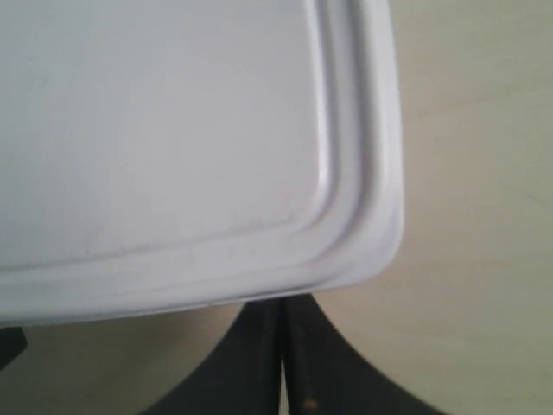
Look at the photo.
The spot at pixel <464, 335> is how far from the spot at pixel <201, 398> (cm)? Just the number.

10.9

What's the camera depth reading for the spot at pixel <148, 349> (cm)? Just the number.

17.6

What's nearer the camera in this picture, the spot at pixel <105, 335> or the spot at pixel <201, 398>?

spot at pixel <201, 398>

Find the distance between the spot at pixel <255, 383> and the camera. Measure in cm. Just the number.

6.9

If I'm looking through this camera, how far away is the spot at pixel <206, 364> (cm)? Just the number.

7.6

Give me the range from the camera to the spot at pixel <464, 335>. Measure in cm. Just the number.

14.3

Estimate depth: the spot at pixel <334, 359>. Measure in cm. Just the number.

7.7

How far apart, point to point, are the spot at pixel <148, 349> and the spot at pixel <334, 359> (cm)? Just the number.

12.3

